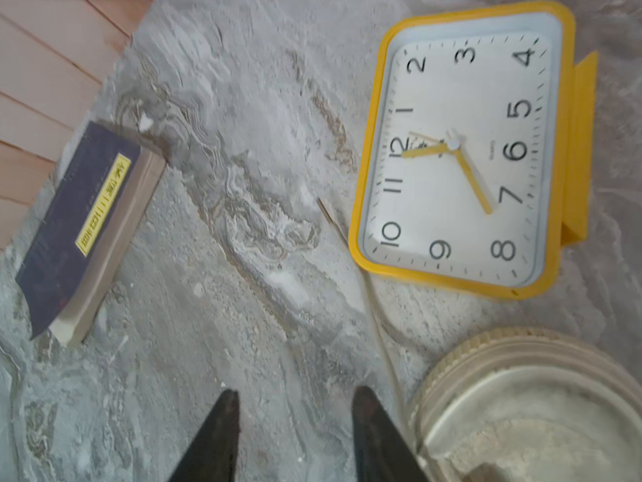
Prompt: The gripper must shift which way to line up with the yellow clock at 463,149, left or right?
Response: Right.

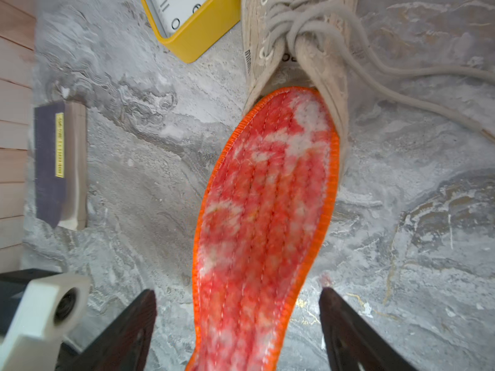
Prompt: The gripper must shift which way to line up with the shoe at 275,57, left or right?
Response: Right.

